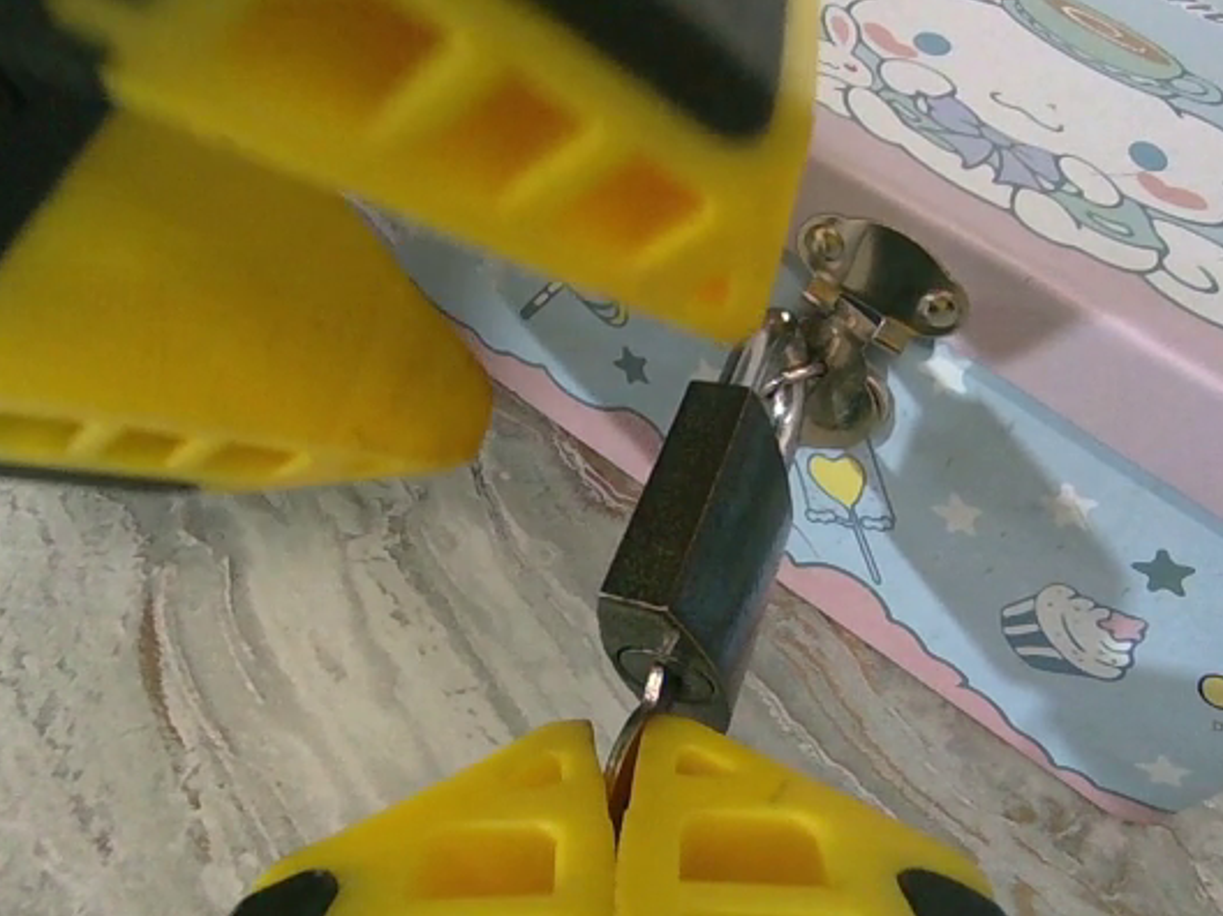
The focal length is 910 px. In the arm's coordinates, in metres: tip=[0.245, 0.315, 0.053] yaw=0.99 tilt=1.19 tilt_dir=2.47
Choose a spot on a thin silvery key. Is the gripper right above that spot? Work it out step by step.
Thin silvery key: at (648, 692)
Where the gripper would land: (616, 773)
Error right in the picture ~ 0.002 m
Error up in the picture ~ 0.005 m
Picture right, in the arm's axes = (cos(yaw), sin(yaw)) = (cos(0.99), sin(0.99)) = (0.549, 0.836)
Picture up, in the arm's axes = (-sin(yaw), cos(yaw)) = (-0.836, 0.549)
Move = error right * picture right + error up * picture up = 0.002 * (0.549, 0.836) + 0.005 * (-0.836, 0.549) = (-0.003, 0.004) m
Target = tip + move = (0.245, 0.315) + (-0.003, 0.004) = (0.242, 0.319) m
Distance to move = sqrt((-0.003)**2 + 0.004**2) = 0.005 m
Lined up (within 0.02 m)? 0.005 < 0.02, so yes
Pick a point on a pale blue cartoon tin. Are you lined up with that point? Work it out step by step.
Pale blue cartoon tin: at (1066, 130)
Where the gripper would land: (616, 773)
Error right in the picture ~ 0.056 m
Error up in the picture ~ 0.076 m
Picture right, in the arm's axes = (cos(yaw), sin(yaw)) = (cos(0.99), sin(0.99)) = (0.549, 0.836)
Picture up, in the arm's axes = (-sin(yaw), cos(yaw)) = (-0.836, 0.549)
Move = error right * picture right + error up * picture up = 0.056 * (0.549, 0.836) + 0.076 * (-0.836, 0.549) = (-0.033, 0.089) m
Target = tip + move = (0.245, 0.315) + (-0.033, 0.089) = (0.212, 0.404) m
Distance to move = sqrt((-0.033)**2 + 0.089**2) = 0.095 m
Lined up (within 0.02 m)? 0.095 >= 0.02, so no
